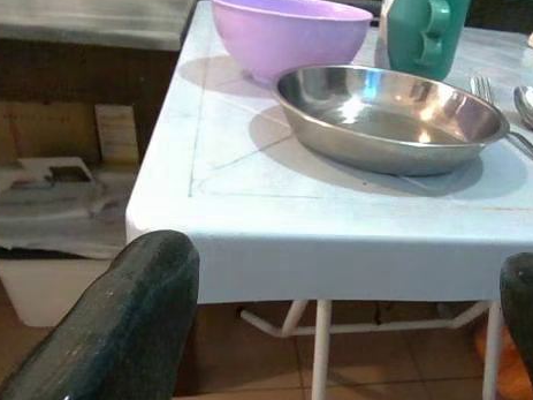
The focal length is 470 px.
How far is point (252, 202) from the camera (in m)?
0.245
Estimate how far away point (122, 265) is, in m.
0.080
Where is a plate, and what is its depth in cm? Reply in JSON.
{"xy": [390, 119], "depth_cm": 36.6}
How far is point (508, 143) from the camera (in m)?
0.365
